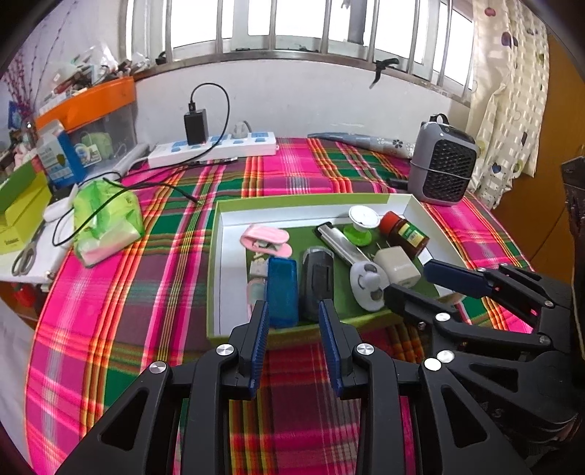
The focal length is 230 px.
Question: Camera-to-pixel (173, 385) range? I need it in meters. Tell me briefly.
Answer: 0.061 metres from the camera.

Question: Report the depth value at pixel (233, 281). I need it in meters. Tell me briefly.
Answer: 0.198 metres, roughly.

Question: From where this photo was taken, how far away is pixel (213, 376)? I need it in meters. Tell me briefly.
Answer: Somewhere near 0.062 metres.

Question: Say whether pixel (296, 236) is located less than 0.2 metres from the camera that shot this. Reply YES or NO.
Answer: NO

